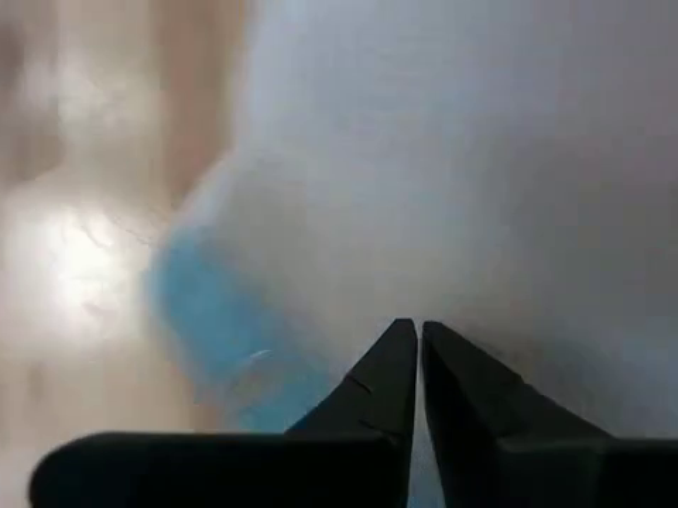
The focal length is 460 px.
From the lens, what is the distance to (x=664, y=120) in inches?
3.55

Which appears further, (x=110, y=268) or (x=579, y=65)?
(x=110, y=268)

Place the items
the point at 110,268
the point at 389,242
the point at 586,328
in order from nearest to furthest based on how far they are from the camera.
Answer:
1. the point at 586,328
2. the point at 389,242
3. the point at 110,268

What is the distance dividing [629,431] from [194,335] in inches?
4.85

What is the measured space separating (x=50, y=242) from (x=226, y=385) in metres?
0.110

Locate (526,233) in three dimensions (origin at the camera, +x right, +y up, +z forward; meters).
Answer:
(0.043, 0.005, 0.102)

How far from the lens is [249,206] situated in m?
0.145

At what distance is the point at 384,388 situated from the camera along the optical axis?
0.223 ft

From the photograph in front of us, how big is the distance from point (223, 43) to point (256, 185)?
54 mm

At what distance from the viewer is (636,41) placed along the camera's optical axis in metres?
0.094

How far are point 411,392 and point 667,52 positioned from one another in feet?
0.294

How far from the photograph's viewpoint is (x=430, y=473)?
107mm

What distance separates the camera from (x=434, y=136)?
0.381ft

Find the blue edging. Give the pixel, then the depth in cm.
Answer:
(226, 346), 14.3 cm

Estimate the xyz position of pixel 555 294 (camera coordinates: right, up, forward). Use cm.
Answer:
(4.8, -0.9, 9.8)

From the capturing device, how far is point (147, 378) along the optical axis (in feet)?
0.524

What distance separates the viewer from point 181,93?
166 mm

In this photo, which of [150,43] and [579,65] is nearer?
[579,65]
